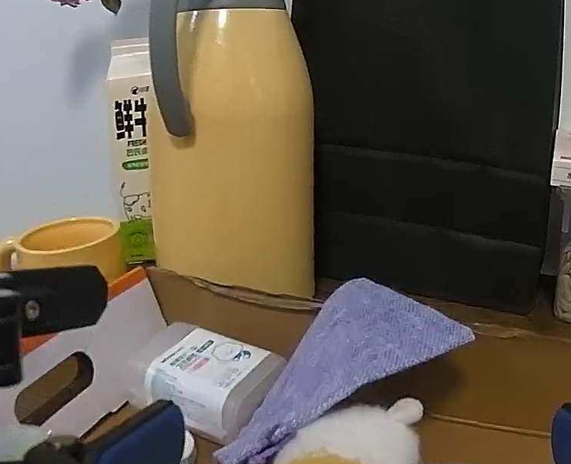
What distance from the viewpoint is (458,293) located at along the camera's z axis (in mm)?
491

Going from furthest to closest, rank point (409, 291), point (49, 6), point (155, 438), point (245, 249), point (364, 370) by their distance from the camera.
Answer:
point (49, 6), point (409, 291), point (245, 249), point (364, 370), point (155, 438)

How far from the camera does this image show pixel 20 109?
913 millimetres

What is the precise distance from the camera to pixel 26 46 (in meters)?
0.87

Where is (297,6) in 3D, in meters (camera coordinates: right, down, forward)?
(0.007, -0.215, 0.513)

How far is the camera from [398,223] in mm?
509

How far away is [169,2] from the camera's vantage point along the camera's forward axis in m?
0.35

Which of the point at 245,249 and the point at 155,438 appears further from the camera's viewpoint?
the point at 245,249

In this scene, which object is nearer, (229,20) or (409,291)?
(229,20)

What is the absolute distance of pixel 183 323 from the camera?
36.8cm

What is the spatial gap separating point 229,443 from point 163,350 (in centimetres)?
7.7

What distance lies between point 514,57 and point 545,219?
0.14 m

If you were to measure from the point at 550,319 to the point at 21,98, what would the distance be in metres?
0.89

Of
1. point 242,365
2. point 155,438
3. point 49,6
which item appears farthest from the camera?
point 49,6

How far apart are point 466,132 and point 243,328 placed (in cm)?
24.7

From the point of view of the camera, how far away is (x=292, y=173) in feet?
1.45

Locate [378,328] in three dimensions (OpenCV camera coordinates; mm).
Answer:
(46, 48, 276)

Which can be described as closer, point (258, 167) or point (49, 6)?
point (258, 167)

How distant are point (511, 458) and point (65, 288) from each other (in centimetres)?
25.9

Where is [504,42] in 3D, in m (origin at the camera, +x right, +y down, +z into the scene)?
(0.171, -0.156, 0.416)

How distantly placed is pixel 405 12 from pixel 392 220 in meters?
0.19

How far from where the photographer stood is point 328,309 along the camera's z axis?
32.3 cm

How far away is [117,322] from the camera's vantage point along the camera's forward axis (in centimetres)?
36.0
